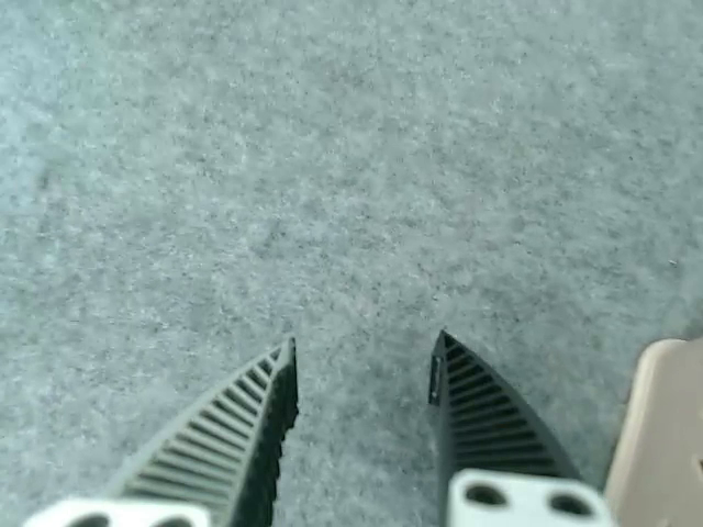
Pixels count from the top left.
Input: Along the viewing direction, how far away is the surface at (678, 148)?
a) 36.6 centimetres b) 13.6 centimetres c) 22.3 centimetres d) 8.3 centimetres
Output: c) 22.3 centimetres
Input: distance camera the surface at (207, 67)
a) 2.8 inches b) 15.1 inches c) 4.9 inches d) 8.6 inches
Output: d) 8.6 inches
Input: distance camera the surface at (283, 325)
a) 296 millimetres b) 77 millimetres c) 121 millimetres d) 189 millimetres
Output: d) 189 millimetres
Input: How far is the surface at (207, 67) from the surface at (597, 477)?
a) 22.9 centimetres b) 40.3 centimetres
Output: a) 22.9 centimetres
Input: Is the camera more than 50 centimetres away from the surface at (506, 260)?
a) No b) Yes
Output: a) No
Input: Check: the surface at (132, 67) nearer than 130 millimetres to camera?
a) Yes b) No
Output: b) No
